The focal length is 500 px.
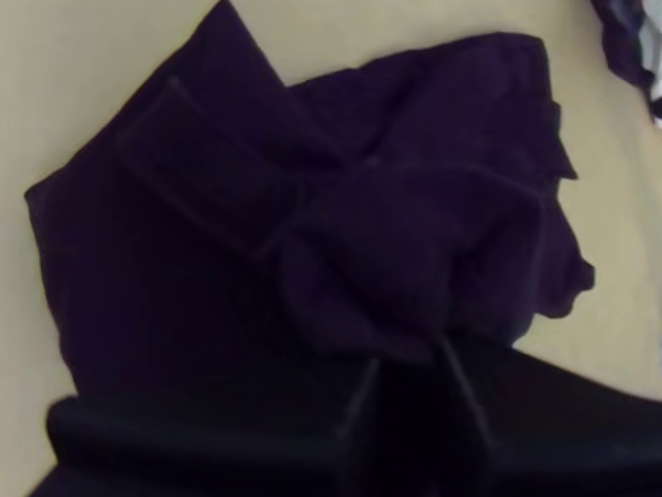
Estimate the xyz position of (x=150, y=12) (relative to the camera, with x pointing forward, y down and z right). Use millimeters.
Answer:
(256, -133, -110)

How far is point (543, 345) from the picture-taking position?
1.315ft

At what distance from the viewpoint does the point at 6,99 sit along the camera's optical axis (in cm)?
21.8

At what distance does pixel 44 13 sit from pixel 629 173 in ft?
1.885

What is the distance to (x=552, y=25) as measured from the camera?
0.441 m

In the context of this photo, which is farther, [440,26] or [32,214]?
[440,26]

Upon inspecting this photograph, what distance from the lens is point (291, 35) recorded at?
300mm

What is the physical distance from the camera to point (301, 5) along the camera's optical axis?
0.305 meters

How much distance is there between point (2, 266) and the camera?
0.711ft

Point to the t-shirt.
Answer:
[404, 194]

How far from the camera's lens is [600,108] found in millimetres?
474

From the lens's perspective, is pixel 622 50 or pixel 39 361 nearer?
pixel 39 361

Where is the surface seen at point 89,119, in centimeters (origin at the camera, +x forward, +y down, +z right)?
(24.1, -6.5, -13.2)

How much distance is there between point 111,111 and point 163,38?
53mm

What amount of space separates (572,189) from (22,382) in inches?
18.24

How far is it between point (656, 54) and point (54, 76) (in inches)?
23.86

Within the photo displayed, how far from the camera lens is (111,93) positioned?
0.247m

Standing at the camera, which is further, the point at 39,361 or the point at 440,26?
the point at 440,26
